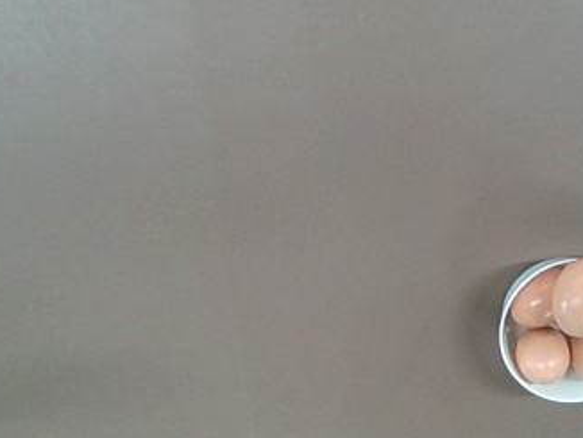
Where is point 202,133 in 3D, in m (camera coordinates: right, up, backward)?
(-0.069, 0.068, -0.558)

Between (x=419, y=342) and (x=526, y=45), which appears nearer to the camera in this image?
(x=526, y=45)

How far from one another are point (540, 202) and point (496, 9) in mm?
156

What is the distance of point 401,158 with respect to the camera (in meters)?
0.548

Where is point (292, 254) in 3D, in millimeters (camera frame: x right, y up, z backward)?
(2, -30, -572)

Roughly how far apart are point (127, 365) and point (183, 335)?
0.057m

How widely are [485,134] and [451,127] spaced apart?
2.8 centimetres

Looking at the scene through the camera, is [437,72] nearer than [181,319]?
Yes

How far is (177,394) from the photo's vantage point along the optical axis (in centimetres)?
60.8

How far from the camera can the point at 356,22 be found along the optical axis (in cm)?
52.9

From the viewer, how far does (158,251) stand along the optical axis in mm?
582

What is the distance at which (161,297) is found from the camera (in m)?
0.590

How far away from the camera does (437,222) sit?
0.556 m

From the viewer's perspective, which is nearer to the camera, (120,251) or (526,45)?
(526,45)

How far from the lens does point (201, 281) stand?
0.584 m

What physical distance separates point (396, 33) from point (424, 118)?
69 mm

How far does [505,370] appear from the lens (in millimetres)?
577

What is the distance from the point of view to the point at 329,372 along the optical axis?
1.939 ft

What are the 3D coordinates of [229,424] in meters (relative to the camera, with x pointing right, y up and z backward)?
(-0.053, -0.180, -0.610)

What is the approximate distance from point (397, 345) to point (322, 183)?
0.501ft

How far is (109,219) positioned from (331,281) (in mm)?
188
